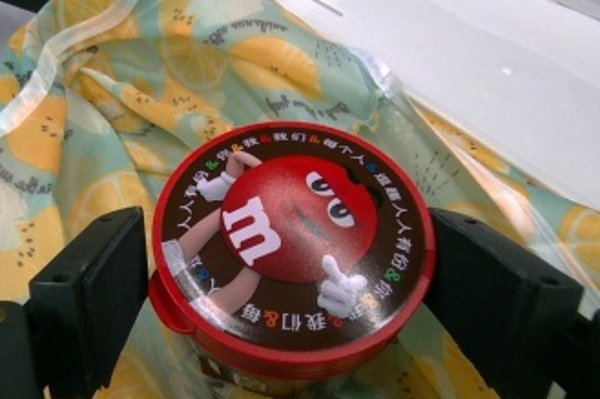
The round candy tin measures 5.2cm across.
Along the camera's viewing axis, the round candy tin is 7.3cm out.
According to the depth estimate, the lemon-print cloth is 18.6cm from the camera.
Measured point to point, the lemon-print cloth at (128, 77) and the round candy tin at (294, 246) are 14.9cm apart.
